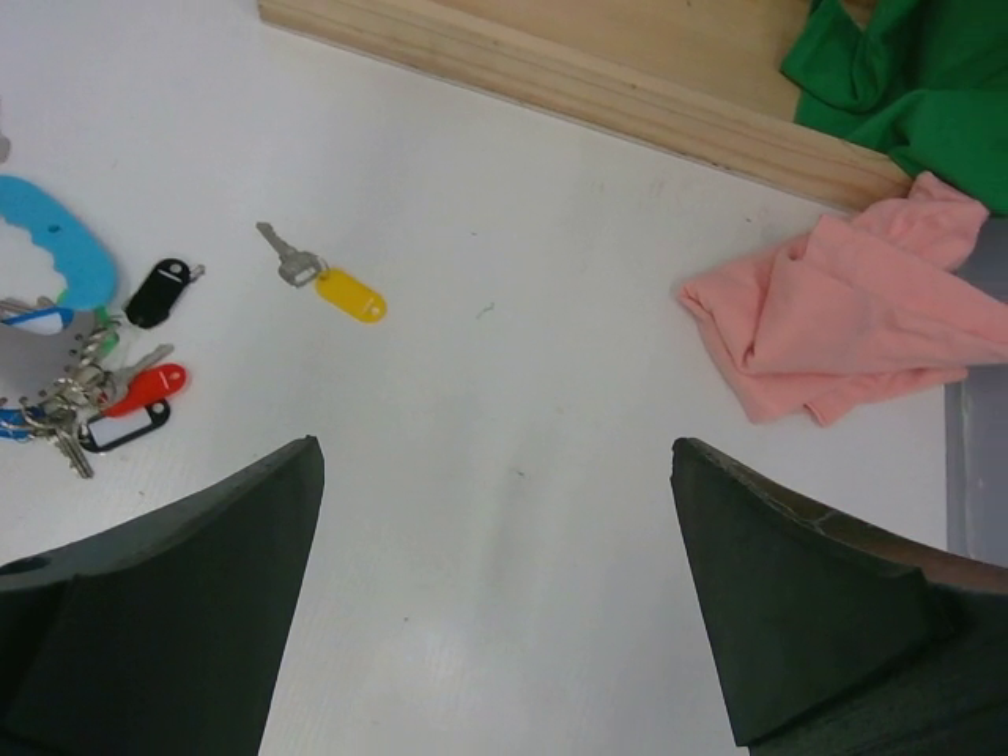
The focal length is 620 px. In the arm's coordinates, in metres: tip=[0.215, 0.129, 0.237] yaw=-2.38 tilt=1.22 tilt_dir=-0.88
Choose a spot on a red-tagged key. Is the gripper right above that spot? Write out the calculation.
Red-tagged key: pixel (163, 381)
Spot straight below the gripper: (424, 530)
Gap right in the picture ≈ -0.155 m
Gap up in the picture ≈ 0.080 m
Picture right, in the arm's axes = (cos(yaw), sin(yaw)) = (cos(-2.38), sin(-2.38)) = (-0.724, -0.690)
Picture up, in the arm's axes = (-sin(yaw), cos(yaw)) = (0.690, -0.724)
Move = gap right × picture right + gap up × picture up = -0.155 × (-0.724, -0.690) + 0.080 × (0.690, -0.724) = (0.167, 0.049) m
Goal = tip + move = (0.215, 0.129) + (0.167, 0.049) = (0.382, 0.178) m
Length of the move = √(0.167² + 0.049²) = 0.174 m
Lined up (within 0.02 m)? 0.174 ≥ 0.02, so no
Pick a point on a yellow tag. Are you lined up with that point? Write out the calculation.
Yellow tag: pixel (337, 287)
Spot straight below the gripper: (424, 530)
Gap right in the picture ≈ -0.062 m
Gap up in the picture ≈ 0.149 m
Picture right, in the arm's axes = (cos(yaw), sin(yaw)) = (cos(-2.38), sin(-2.38)) = (-0.724, -0.690)
Picture up, in the arm's axes = (-sin(yaw), cos(yaw)) = (0.690, -0.724)
Move = gap right × picture right + gap up × picture up = -0.062 × (-0.724, -0.690) + 0.149 × (0.690, -0.724) = (0.148, -0.065) m
Goal = tip + move = (0.215, 0.129) + (0.148, -0.065) = (0.363, 0.064) m
Length of the move = √(0.148² + (-0.065)²) = 0.162 m
Lined up (within 0.02 m)? 0.162 ≥ 0.02, so no
